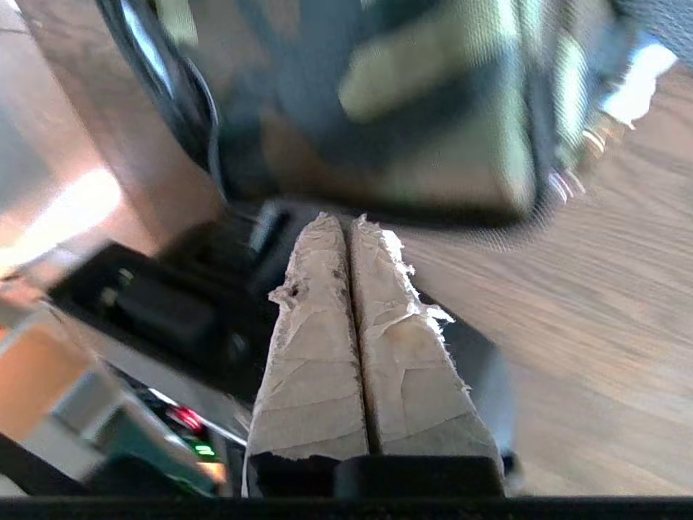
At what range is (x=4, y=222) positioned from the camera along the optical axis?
127.7 cm

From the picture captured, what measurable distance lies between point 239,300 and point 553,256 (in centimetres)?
27.3

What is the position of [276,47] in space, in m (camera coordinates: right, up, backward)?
(-0.030, 0.089, -0.192)

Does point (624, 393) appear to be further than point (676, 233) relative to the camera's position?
Yes

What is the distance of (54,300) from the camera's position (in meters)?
0.375

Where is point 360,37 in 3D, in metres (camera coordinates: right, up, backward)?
(0.004, 0.080, -0.167)

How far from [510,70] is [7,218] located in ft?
4.864

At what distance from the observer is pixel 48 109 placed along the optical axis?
0.665 m

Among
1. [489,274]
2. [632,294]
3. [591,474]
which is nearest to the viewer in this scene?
[632,294]

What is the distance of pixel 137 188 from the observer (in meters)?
0.711

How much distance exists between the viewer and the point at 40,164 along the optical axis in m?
0.834

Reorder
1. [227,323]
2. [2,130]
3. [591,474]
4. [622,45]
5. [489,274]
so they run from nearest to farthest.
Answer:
1. [622,45]
2. [227,323]
3. [489,274]
4. [591,474]
5. [2,130]

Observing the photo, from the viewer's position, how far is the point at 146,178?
26.55 inches

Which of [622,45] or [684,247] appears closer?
[622,45]

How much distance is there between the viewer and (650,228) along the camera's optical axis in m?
0.356

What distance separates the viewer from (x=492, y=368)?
1.558 ft

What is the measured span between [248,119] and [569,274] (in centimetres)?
32.2

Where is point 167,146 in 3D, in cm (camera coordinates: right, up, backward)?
(-23.7, 14.8, -58.6)

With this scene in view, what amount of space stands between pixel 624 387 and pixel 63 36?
739 mm

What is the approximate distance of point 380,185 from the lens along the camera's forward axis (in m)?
0.209

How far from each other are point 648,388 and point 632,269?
6.41 inches

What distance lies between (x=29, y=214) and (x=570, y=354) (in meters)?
1.209

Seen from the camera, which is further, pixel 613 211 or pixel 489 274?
pixel 489 274
